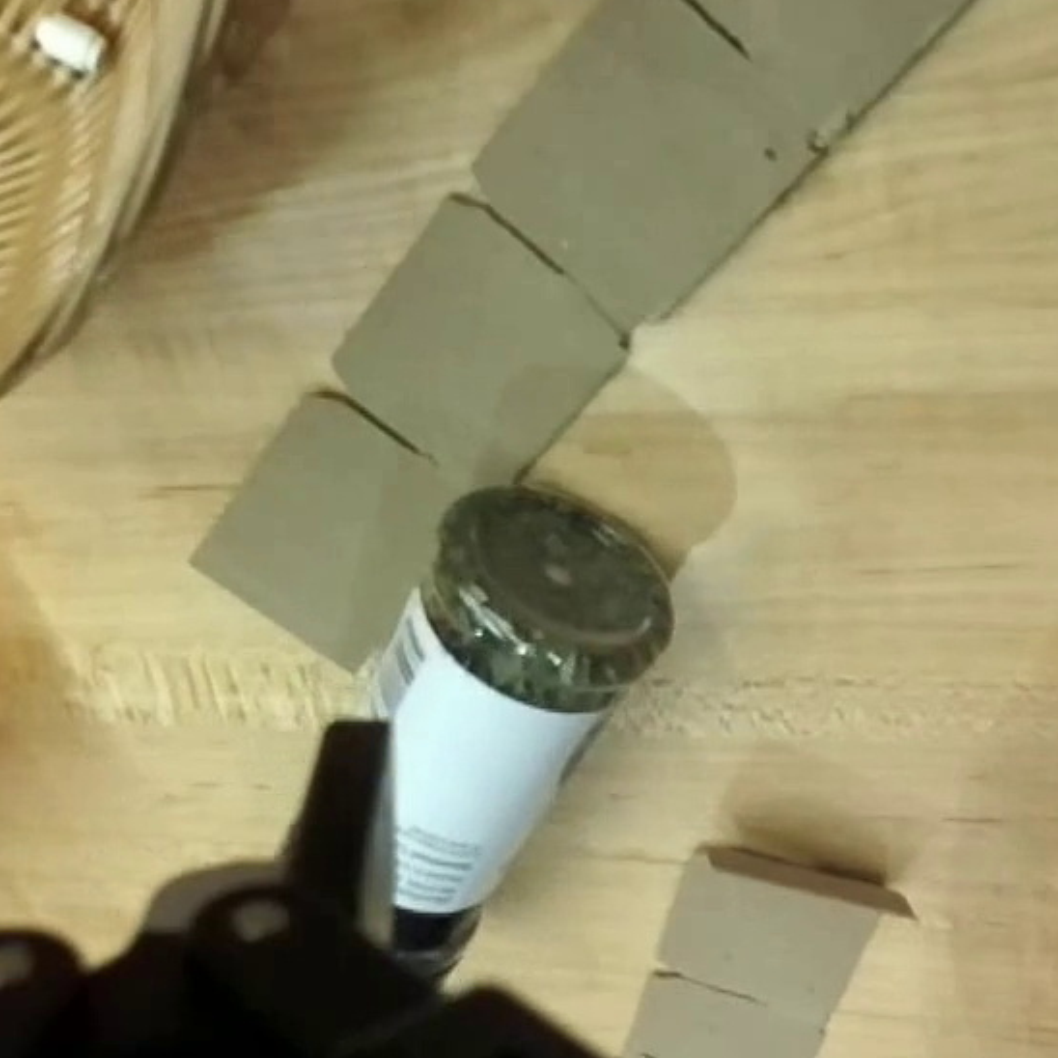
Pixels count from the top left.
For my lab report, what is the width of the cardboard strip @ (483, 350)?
4.4 cm
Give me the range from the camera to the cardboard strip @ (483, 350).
27.3 cm
